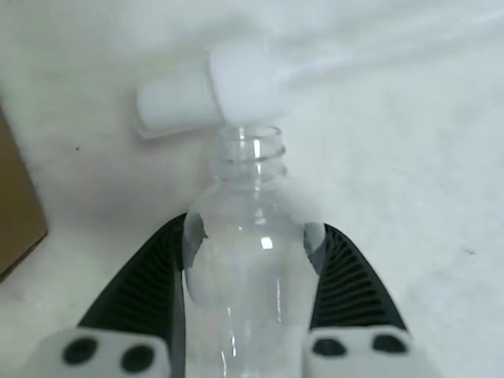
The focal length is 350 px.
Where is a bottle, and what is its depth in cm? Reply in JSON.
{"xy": [253, 244], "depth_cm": 12.4}
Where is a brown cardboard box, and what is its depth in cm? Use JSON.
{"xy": [24, 227], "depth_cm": 12.1}
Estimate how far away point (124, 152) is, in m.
0.126
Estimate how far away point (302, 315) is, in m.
0.136
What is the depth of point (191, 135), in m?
0.124
